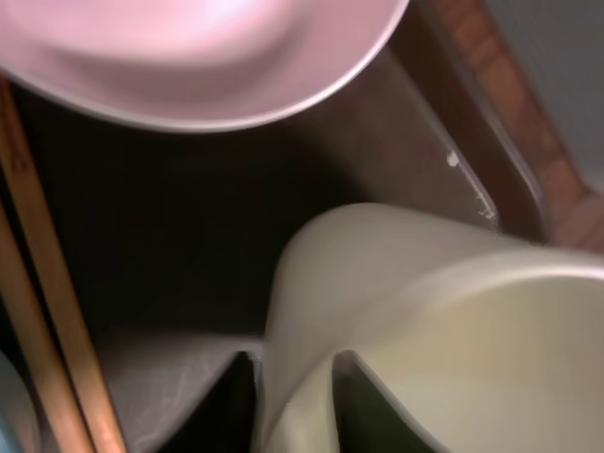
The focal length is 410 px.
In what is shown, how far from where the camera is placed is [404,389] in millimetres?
114

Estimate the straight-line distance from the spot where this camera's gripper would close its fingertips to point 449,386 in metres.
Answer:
0.051

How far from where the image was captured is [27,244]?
11.0 cm

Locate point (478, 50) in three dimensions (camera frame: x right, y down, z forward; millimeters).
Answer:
(73, -73, 170)

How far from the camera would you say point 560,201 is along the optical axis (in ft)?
0.621

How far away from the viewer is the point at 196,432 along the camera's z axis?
0.058m

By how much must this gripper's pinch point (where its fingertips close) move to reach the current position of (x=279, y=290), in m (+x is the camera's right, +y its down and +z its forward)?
(-0.003, -0.013, 0.042)

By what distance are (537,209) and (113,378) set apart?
0.179 meters

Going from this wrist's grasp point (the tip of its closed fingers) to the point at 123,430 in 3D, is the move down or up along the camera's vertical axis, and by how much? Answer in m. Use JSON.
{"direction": "down", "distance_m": 0.029}

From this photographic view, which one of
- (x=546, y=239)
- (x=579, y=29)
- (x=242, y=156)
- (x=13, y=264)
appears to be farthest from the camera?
(x=546, y=239)

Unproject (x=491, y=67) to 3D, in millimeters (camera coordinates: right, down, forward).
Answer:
(79, -67, 173)

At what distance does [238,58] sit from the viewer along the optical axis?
127mm

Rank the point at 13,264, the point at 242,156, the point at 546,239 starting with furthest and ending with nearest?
the point at 546,239
the point at 242,156
the point at 13,264

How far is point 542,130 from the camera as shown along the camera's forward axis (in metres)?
0.185

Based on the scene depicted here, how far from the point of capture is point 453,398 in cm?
11.5

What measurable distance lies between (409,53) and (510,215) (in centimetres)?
8.1

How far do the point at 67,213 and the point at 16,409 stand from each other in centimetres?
5.5

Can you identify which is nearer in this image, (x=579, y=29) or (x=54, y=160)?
(x=54, y=160)

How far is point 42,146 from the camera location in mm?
113

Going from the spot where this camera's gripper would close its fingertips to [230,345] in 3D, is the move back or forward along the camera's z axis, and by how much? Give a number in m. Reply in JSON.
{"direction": "forward", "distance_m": 0.040}

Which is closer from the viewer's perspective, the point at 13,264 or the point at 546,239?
the point at 13,264

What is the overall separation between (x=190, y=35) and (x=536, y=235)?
0.161 meters

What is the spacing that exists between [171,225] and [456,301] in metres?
0.088

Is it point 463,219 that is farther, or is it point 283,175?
point 463,219

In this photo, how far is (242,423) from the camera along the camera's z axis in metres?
0.070

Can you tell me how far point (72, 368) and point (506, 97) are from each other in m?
0.192

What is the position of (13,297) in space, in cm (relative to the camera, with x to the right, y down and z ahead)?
(-8.0, 2.0, 11.0)
